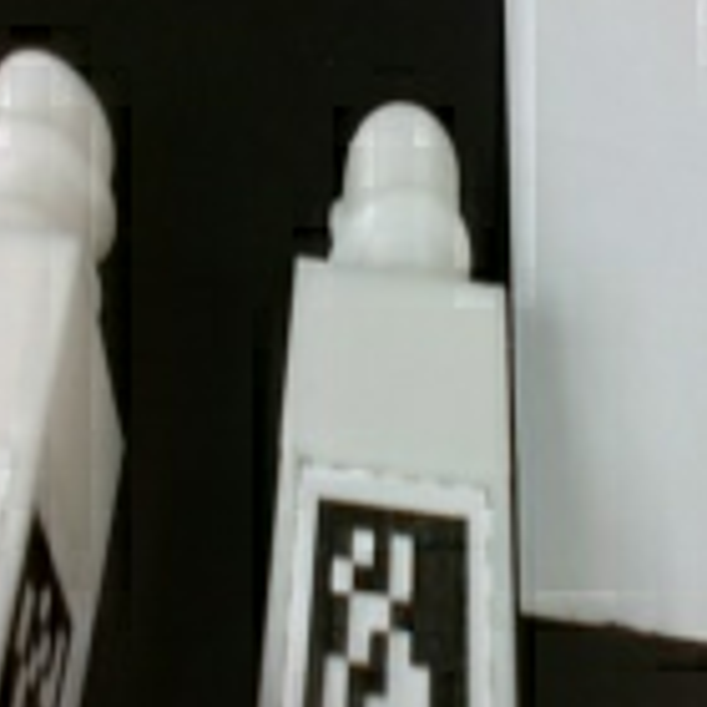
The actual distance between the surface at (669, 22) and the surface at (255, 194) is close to 10.0 centimetres.
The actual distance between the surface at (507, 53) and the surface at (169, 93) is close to 7.4 centimetres.
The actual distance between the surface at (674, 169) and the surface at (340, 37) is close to 7.5 centimetres.
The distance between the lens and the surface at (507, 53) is 18.0 centimetres.
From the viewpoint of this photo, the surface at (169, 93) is 17.3 centimetres away.
